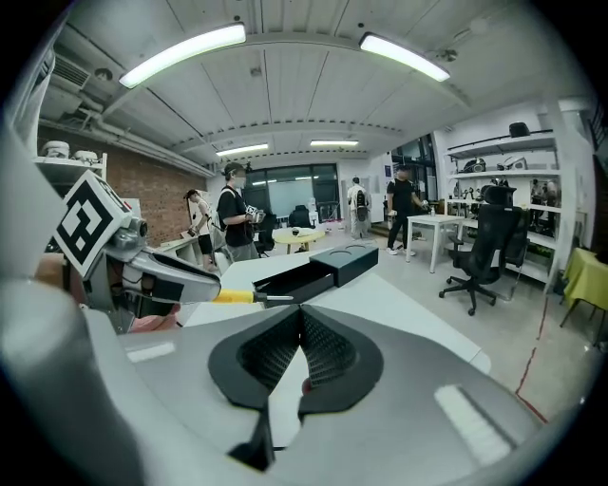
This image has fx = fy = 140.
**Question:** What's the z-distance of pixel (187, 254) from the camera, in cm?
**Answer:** 253.6 centimeters, roughly.

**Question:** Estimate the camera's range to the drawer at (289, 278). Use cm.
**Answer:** Close to 48.9 centimeters.

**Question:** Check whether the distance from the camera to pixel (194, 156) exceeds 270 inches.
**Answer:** No

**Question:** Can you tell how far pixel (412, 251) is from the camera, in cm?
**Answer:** It's roughly 251.4 centimeters from the lens.

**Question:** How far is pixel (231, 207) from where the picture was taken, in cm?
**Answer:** It's about 122.1 centimeters away.

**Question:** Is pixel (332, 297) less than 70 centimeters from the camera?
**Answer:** Yes

